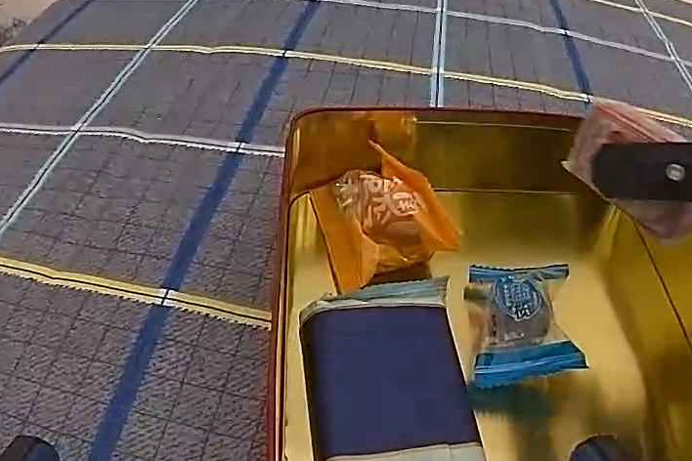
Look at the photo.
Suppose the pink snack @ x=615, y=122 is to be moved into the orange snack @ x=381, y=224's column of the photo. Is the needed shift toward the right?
no
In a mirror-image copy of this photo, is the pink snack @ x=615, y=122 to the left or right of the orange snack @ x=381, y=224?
left
